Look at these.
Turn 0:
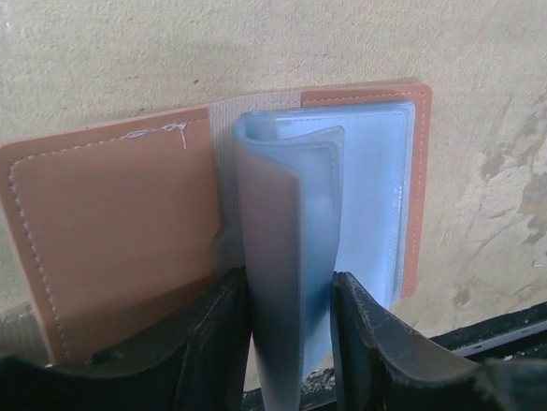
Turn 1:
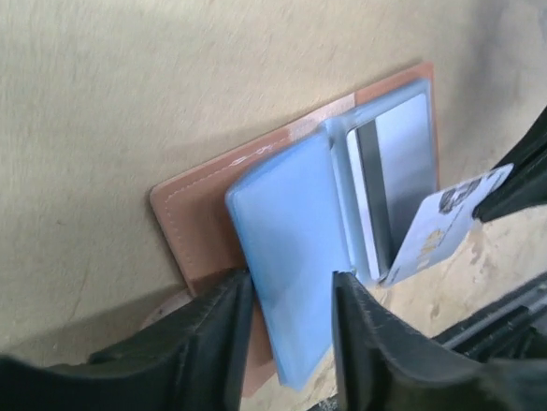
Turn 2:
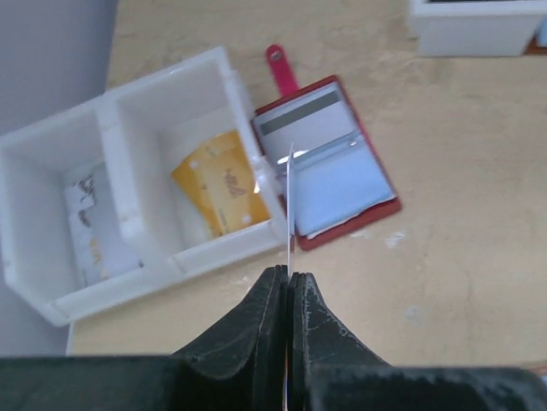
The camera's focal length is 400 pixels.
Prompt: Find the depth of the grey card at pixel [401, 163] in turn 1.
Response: The picture puts the grey card at pixel [401, 163] in turn 1 at a depth of 20 centimetres.

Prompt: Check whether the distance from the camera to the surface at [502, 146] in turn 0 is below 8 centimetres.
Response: no

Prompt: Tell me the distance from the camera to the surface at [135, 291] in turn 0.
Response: From the lens, the surface at [135, 291] in turn 0 is about 15 centimetres away.

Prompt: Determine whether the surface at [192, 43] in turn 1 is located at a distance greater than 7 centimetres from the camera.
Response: yes

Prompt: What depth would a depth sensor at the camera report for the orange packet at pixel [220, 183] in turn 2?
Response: The estimated depth of the orange packet at pixel [220, 183] in turn 2 from the camera is 42 centimetres.

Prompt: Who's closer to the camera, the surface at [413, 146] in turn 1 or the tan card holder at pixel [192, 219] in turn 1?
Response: Of the surface at [413, 146] in turn 1 and the tan card holder at pixel [192, 219] in turn 1, the camera is closer to the tan card holder at pixel [192, 219] in turn 1.

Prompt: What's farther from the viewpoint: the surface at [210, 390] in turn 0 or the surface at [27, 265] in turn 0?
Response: Between the surface at [210, 390] in turn 0 and the surface at [27, 265] in turn 0, the one lying at greater depth is the surface at [27, 265] in turn 0.

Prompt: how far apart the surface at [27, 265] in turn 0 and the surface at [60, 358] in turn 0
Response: The direct distance between the surface at [27, 265] in turn 0 and the surface at [60, 358] in turn 0 works out to 4 centimetres.

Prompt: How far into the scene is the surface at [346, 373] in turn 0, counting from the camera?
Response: From where the picture was taken, the surface at [346, 373] in turn 0 is about 10 centimetres away.

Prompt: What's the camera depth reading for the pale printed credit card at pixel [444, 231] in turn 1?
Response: The pale printed credit card at pixel [444, 231] in turn 1 is at a depth of 21 centimetres.

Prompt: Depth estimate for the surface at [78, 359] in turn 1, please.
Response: The distance from the camera to the surface at [78, 359] in turn 1 is 14 centimetres.

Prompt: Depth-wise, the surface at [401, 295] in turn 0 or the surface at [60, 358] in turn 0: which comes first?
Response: Between the surface at [401, 295] in turn 0 and the surface at [60, 358] in turn 0, the one that comes first in depth is the surface at [60, 358] in turn 0.

